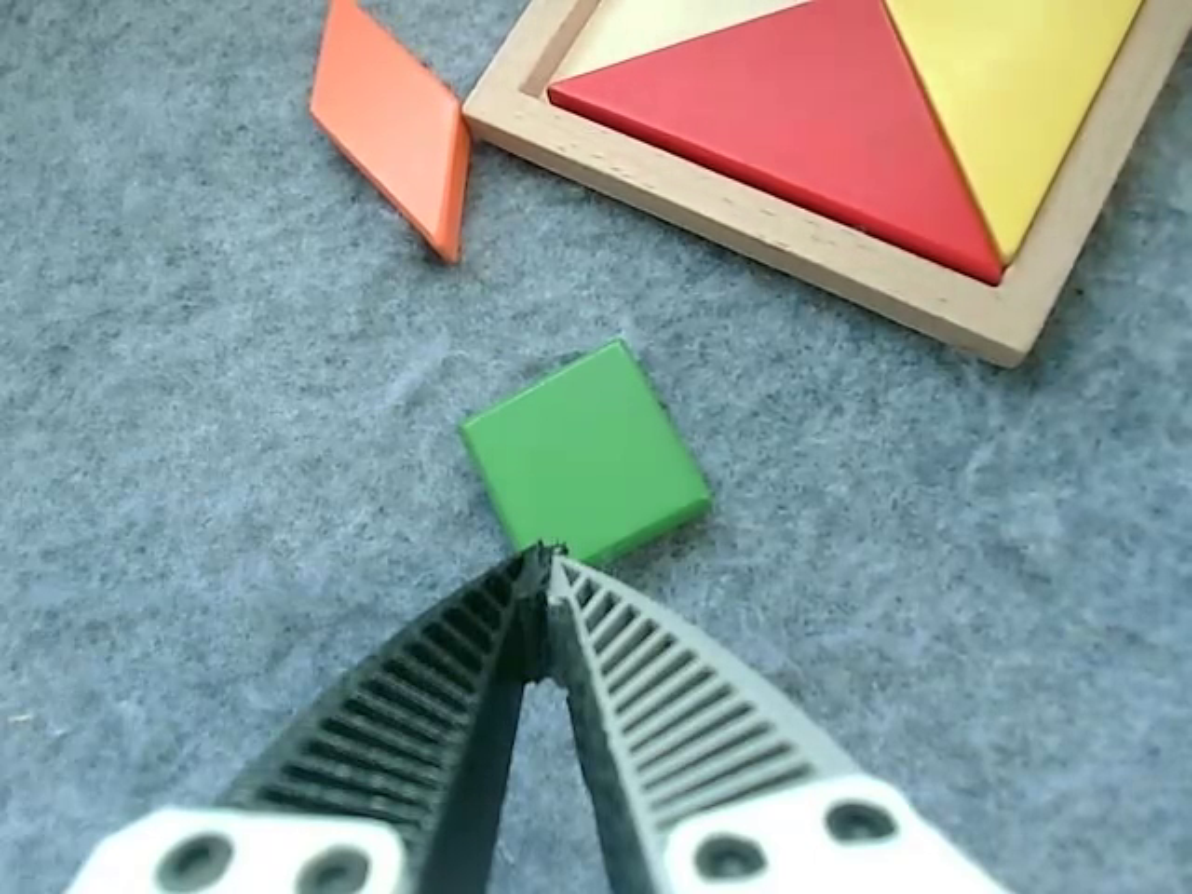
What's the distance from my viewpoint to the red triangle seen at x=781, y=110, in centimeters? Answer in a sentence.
The depth of the red triangle seen at x=781, y=110 is 16.3 cm.

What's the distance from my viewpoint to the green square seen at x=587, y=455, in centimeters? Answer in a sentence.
The depth of the green square seen at x=587, y=455 is 15.1 cm.

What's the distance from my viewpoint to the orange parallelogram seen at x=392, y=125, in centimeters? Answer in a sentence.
The depth of the orange parallelogram seen at x=392, y=125 is 17.8 cm.

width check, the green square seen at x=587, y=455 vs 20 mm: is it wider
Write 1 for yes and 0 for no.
1

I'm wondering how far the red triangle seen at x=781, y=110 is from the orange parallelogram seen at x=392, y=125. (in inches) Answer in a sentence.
The real-world distance between the orange parallelogram seen at x=392, y=125 and the red triangle seen at x=781, y=110 is approximately 3.2 in.

